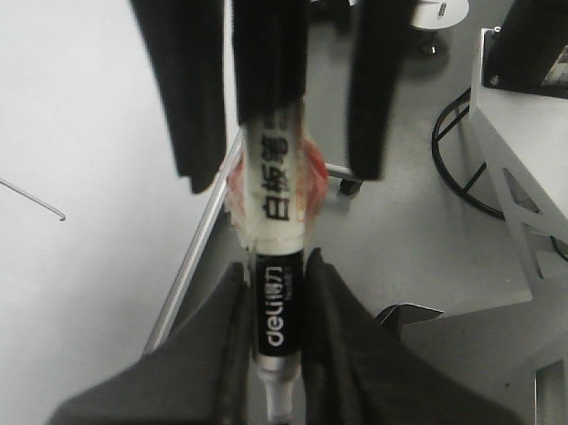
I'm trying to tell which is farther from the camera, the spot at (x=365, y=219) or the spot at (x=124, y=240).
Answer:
the spot at (x=365, y=219)
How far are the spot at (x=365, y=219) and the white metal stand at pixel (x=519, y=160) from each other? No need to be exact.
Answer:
92 cm
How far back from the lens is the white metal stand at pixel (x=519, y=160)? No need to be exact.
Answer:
43 cm
